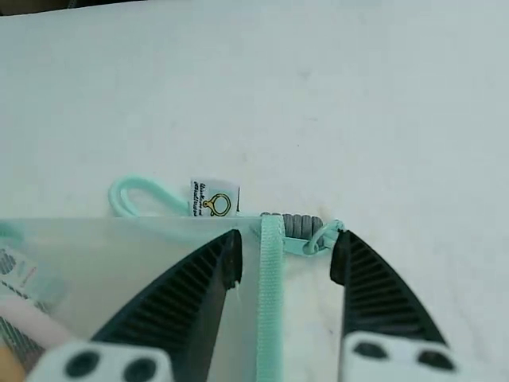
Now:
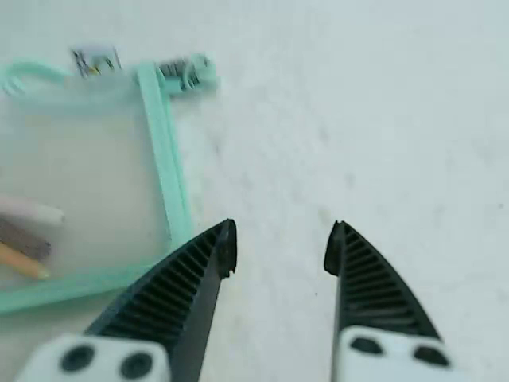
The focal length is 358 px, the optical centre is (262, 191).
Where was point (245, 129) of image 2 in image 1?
hidden
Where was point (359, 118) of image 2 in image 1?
out of view
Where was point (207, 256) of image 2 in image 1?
on the gripper
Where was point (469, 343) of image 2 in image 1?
out of view
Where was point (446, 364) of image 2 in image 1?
on the gripper
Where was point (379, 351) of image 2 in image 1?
on the gripper
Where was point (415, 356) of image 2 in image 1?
on the gripper
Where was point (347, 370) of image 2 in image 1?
on the gripper
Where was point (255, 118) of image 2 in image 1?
hidden
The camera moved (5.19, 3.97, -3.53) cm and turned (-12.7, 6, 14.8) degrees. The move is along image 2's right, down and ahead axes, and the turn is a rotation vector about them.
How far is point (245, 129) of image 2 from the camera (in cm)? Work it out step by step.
Match in image 1: hidden, so can't triangulate
Depth ≈ 23.1 cm
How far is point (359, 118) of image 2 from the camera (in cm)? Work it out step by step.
Match in image 1: out of view, so can't triangulate
Depth ≈ 22.7 cm
